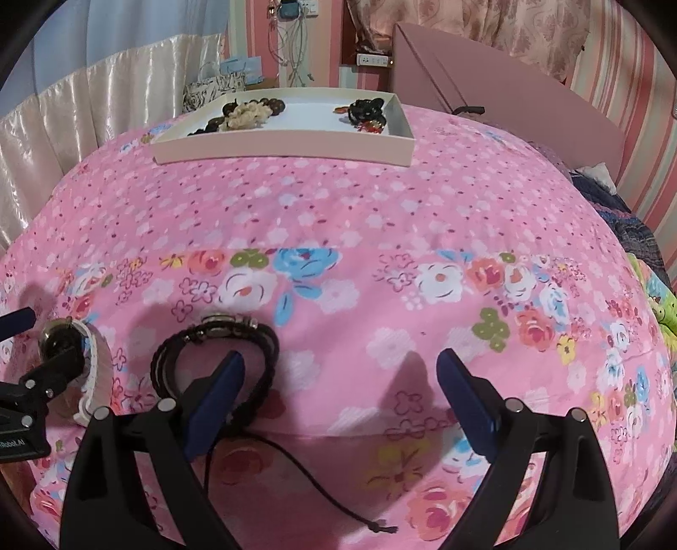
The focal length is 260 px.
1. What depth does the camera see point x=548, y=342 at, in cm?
Approximately 13.3 cm.
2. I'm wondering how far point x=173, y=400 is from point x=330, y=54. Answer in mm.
Just about 1356 mm.
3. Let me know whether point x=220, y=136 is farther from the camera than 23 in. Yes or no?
No
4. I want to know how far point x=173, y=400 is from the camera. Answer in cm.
Looks like 6.6 cm.
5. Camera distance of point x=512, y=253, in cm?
The depth is 18.3 cm.
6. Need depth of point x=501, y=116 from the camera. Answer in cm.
95.4 cm from the camera.
